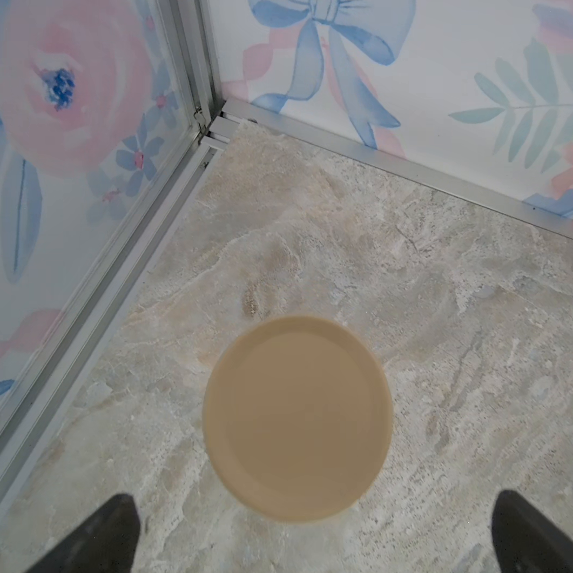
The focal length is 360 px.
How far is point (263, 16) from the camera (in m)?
0.33
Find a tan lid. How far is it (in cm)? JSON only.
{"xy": [298, 396], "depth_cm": 15.5}
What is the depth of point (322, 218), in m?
0.33
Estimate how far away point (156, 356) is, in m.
0.27
